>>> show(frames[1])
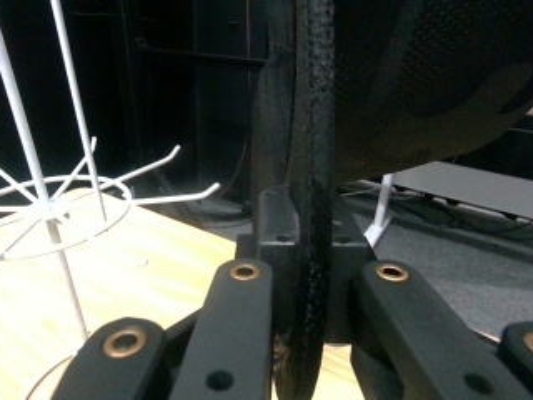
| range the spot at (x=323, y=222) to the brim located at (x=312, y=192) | 0.6 cm |
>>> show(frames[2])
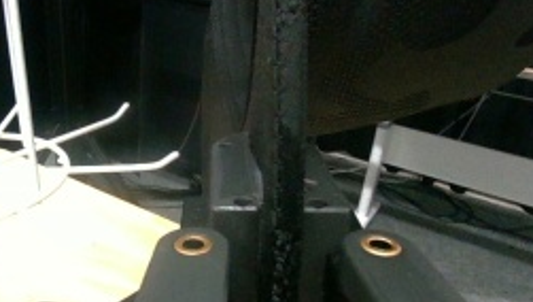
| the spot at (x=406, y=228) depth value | 177.3 cm |
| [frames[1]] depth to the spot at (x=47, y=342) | 37.5 cm |
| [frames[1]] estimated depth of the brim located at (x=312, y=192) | 6.9 cm |
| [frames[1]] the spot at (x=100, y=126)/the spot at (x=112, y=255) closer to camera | the spot at (x=112, y=255) |
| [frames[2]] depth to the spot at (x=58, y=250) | 48.1 cm |
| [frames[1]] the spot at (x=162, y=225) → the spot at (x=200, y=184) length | 127.4 cm |
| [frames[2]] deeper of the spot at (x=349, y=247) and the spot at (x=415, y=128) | the spot at (x=415, y=128) |
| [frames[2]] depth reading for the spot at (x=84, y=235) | 51.1 cm |
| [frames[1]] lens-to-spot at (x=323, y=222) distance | 7.0 cm |
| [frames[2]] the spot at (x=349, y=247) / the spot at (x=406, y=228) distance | 179.0 cm |
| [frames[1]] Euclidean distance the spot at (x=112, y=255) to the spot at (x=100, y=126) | 112.5 cm |
